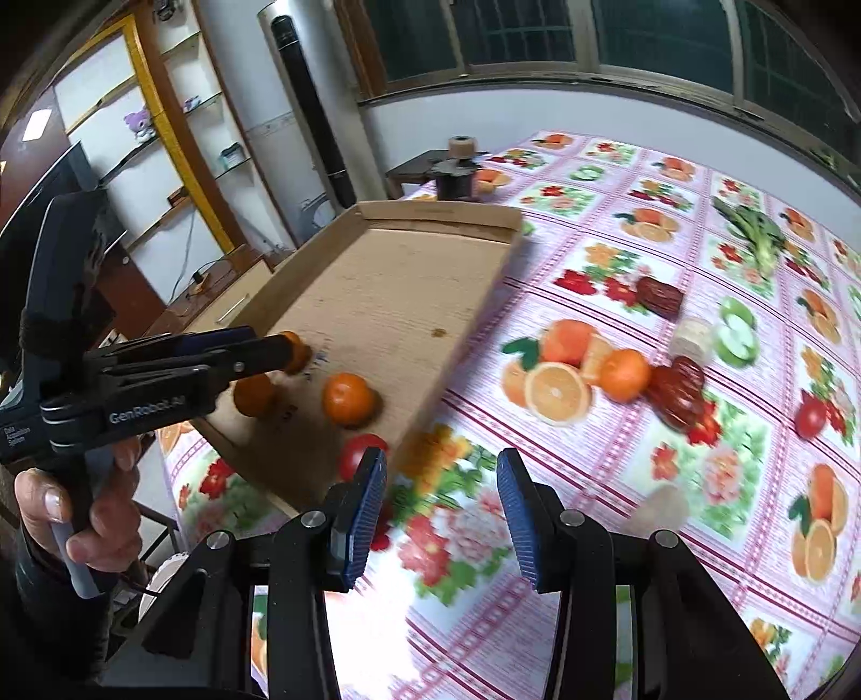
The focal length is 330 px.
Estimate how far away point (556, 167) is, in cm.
44.1
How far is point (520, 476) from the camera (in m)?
0.099
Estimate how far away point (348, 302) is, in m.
0.294
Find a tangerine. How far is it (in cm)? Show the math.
Location: (348, 397)
Opposite edges: (323, 391), (374, 409)
Size in pixels = sqrt((374 - 323)**2 + (409 - 391)**2) = 54 px
Actual size ~ 3.5 cm
Depth = focal length * actual size / size in pixels = 330 * 3.5 / 54 = 21.4 cm
